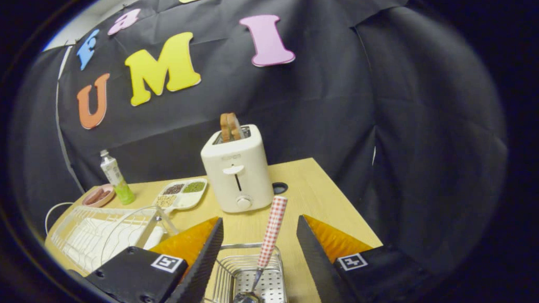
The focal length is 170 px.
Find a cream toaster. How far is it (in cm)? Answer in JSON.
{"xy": [234, 158], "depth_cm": 28.2}
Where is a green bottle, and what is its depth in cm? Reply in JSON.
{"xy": [127, 200], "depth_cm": 40.1}
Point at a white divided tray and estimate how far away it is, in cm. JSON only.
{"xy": [179, 200], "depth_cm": 39.1}
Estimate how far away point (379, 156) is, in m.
0.606
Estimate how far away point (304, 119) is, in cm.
59.3
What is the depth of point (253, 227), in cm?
28.6
